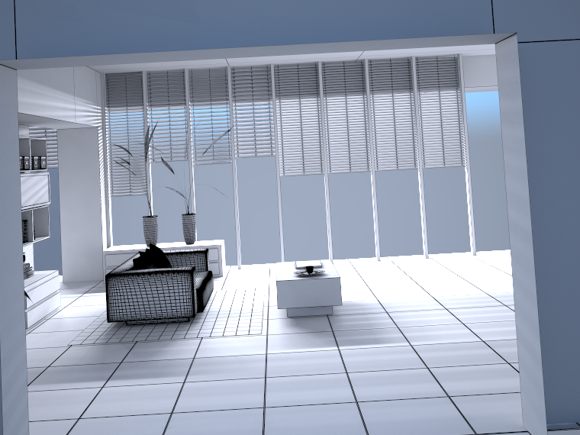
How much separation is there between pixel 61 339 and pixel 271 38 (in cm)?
409

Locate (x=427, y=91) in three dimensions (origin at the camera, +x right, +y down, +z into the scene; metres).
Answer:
(2.11, -1.92, 10.19)

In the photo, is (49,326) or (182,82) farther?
(182,82)

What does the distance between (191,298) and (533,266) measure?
3996mm

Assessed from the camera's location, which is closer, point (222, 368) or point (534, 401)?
point (534, 401)

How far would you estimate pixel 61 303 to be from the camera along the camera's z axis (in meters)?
8.39

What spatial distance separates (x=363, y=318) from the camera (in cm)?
683

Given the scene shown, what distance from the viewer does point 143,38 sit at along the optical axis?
12.7 ft

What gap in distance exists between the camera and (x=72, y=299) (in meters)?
8.59

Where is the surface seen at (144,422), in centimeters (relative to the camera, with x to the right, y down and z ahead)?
(-92, 128, 446)

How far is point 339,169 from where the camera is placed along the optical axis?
33.7 ft

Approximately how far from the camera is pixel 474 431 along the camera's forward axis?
407cm

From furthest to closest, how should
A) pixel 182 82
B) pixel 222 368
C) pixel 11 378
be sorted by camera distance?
pixel 182 82, pixel 222 368, pixel 11 378

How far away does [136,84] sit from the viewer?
10.1 m

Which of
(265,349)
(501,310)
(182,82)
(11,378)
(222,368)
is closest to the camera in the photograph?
(11,378)

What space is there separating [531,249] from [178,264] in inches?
210

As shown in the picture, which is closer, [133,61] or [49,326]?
[133,61]

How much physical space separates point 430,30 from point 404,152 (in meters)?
6.43

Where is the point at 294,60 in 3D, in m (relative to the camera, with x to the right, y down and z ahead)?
(0.06, -2.32, 9.80)

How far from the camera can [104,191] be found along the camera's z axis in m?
10.0

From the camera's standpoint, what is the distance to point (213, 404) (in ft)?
15.4

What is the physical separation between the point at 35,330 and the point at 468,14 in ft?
17.6

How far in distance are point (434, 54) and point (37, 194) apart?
5980 millimetres
